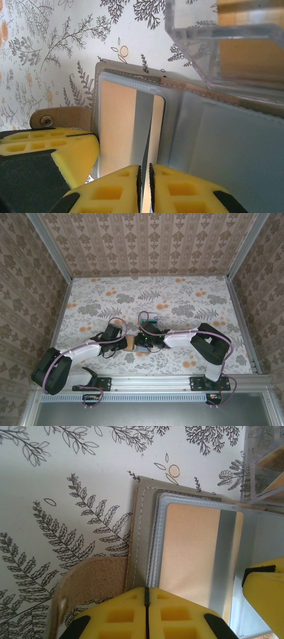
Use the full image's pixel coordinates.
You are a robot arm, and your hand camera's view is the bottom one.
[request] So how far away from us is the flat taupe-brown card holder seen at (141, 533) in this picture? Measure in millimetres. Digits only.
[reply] 91
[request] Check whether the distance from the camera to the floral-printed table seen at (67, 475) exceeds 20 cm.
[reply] nope
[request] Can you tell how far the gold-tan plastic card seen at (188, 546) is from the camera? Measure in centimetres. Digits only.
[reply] 10.3
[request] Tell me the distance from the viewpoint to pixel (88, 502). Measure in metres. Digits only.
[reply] 0.083
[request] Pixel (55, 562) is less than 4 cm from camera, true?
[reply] nope
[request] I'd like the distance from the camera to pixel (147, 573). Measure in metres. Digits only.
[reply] 0.094
